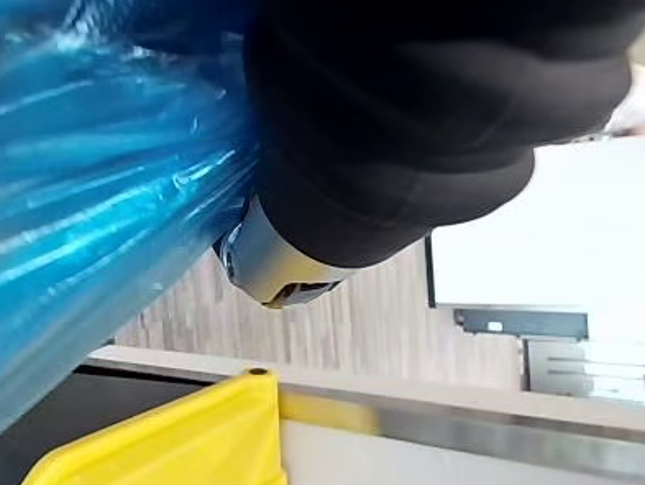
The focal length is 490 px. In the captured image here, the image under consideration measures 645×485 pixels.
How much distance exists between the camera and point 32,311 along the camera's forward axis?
11.5cm

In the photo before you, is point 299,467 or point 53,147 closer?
point 53,147

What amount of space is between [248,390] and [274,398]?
0.04 metres

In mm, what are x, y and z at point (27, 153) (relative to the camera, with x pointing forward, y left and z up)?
(90, 57, 17)

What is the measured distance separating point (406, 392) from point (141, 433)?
27.0 centimetres

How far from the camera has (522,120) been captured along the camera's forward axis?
8.5cm

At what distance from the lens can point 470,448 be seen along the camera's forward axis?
486 mm

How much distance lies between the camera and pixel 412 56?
0.242ft

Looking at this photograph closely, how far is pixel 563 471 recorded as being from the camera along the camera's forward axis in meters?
0.46

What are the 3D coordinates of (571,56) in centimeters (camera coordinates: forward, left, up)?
(7.2, -3.5, 2.6)

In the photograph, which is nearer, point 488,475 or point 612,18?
point 612,18

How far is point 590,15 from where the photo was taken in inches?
2.49

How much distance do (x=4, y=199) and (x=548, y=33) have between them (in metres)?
0.10

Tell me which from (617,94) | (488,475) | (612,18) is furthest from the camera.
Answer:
(488,475)

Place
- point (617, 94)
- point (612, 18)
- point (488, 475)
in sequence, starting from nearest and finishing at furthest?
point (612, 18)
point (617, 94)
point (488, 475)

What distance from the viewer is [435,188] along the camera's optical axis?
0.370 ft

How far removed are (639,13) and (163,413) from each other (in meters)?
0.38

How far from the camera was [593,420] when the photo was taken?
0.45 m

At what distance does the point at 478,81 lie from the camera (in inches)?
3.08

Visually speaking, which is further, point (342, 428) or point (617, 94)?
point (342, 428)

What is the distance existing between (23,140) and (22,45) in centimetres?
1.8

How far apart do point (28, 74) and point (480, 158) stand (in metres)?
0.09

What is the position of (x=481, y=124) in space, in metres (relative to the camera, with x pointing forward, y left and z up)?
(0.086, -0.027, 0.020)
